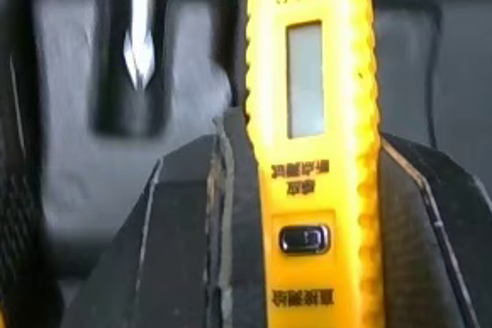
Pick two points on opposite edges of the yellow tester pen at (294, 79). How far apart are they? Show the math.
True size ≈ 1.8 cm
Edges: (248, 82), (375, 76)
Size in the image = √((375 - 248)² + (82 - 76)²) = 127 px
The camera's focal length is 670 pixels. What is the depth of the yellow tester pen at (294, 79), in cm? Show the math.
Distance = focal length · true size / size in the image = 670 · 1.8 / 127 = 9.5 cm
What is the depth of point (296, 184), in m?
0.089
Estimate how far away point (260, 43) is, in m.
0.096
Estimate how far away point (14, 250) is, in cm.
9.8
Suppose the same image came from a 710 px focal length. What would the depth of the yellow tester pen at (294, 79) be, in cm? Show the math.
Distance = focal length · true size / size in the image = 710 · 1.8 / 127 = 10.1 cm
